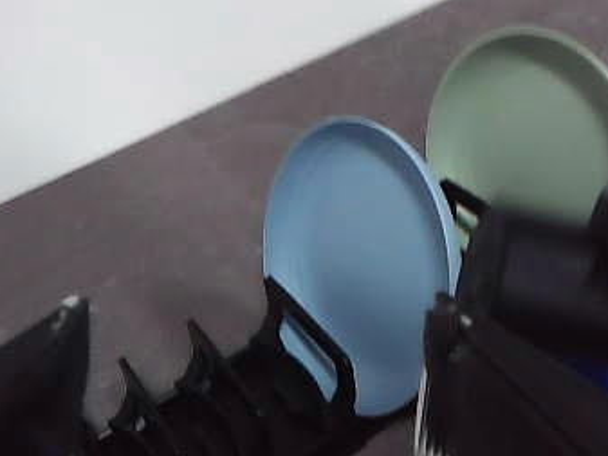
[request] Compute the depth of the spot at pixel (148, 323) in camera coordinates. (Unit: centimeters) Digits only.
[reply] 69.3
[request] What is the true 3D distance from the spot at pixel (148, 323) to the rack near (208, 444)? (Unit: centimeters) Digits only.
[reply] 15.6
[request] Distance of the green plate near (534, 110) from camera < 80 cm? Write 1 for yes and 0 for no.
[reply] 1
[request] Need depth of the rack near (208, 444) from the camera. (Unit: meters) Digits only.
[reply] 0.567
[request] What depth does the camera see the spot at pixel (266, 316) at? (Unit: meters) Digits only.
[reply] 0.616
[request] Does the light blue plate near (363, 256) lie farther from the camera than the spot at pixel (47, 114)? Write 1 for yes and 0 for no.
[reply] 0
